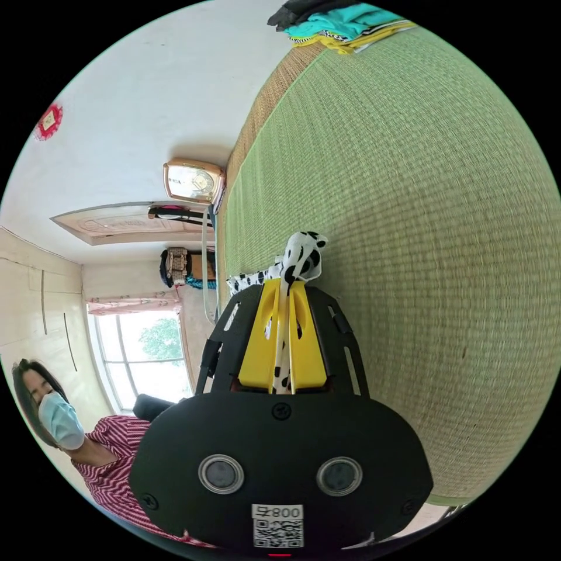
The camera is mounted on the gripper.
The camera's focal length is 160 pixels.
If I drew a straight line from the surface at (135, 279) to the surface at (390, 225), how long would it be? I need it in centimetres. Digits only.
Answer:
268.9
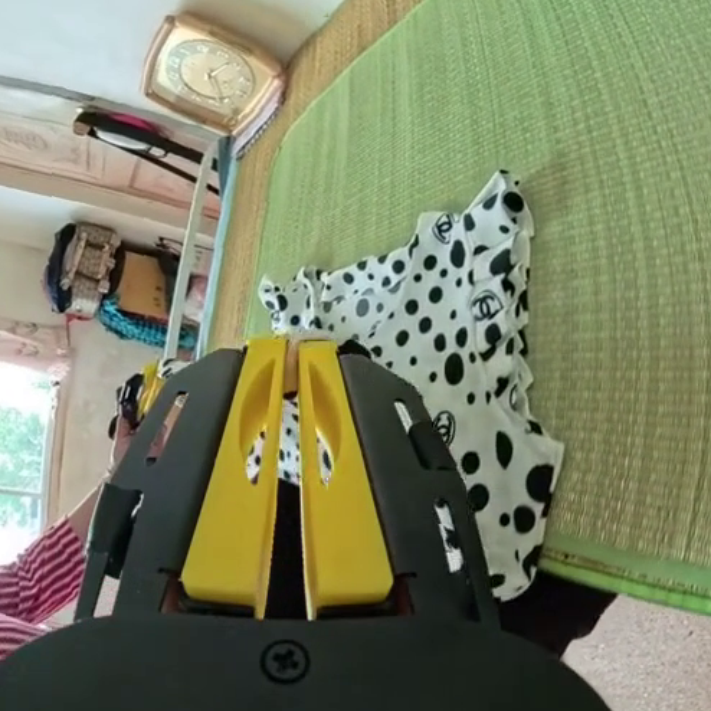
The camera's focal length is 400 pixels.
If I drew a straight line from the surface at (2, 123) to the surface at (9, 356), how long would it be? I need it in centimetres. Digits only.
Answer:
138.7
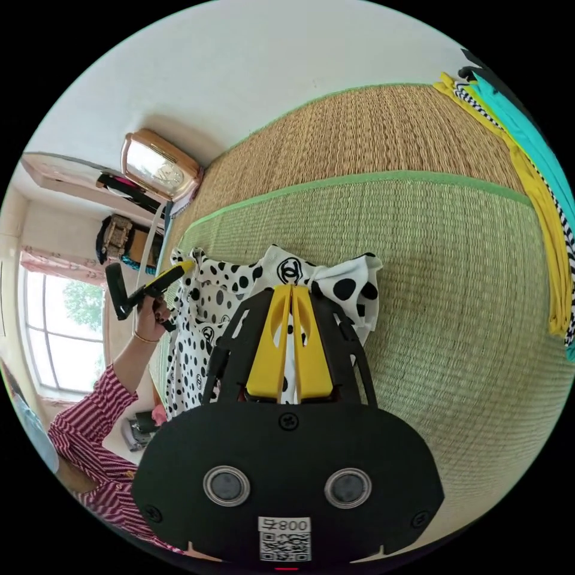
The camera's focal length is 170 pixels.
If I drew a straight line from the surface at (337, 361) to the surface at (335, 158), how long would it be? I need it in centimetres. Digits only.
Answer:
19.4
